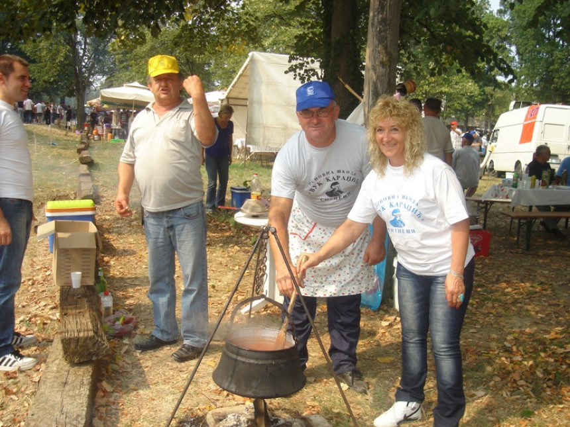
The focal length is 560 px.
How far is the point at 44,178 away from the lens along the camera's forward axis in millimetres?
14000

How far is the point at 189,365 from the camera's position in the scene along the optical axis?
164 inches

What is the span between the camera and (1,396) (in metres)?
3.64

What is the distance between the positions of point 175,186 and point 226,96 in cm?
1478

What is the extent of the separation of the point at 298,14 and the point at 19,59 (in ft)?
25.9

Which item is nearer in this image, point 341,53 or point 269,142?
point 341,53

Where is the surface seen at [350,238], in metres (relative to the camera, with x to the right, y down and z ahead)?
(0.39, 0.15, 3.33)

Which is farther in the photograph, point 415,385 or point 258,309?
point 258,309

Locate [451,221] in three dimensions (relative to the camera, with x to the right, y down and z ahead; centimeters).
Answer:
(86, 4, 287)

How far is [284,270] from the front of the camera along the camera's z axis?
3131 mm

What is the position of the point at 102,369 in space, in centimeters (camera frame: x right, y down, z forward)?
(-131, 112, 402)

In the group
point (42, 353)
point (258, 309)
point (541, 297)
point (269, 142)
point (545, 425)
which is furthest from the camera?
point (269, 142)

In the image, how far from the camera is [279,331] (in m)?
3.03

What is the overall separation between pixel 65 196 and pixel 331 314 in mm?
6086

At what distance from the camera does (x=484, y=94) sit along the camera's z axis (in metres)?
46.7

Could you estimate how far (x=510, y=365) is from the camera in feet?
14.3

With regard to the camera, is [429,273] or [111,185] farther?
[111,185]

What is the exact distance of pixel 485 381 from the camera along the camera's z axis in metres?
4.12

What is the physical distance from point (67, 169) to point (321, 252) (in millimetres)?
14456

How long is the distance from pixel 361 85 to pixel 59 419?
6.57 m

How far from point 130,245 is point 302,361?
4.66 metres

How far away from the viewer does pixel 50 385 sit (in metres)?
3.48

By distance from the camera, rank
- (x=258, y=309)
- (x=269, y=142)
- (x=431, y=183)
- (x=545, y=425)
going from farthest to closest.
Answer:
(x=269, y=142) > (x=258, y=309) > (x=545, y=425) > (x=431, y=183)
